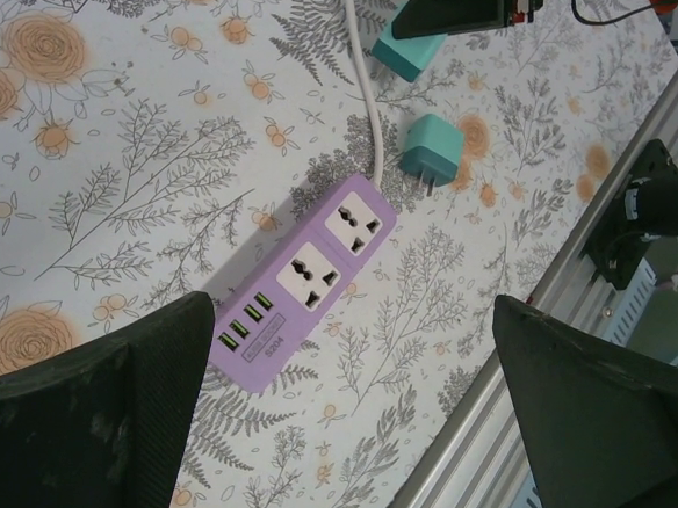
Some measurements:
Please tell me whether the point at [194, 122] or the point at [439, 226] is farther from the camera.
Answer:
The point at [439, 226]
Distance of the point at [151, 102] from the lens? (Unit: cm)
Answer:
Roughly 28.8 cm
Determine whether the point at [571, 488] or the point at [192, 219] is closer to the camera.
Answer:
The point at [571, 488]
